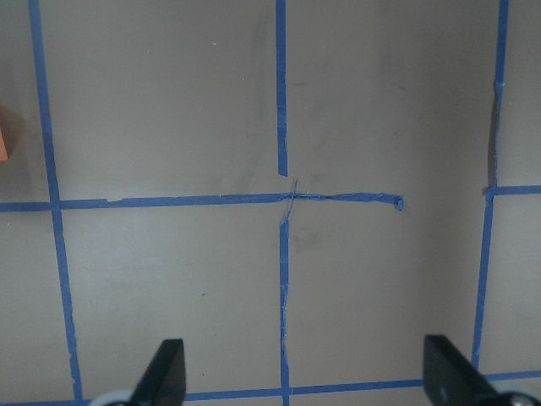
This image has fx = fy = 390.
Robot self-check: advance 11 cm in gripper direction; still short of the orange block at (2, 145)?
Yes
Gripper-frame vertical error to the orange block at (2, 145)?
Up by 9.2 cm
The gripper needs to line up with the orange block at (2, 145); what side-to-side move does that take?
Left by 28.9 cm
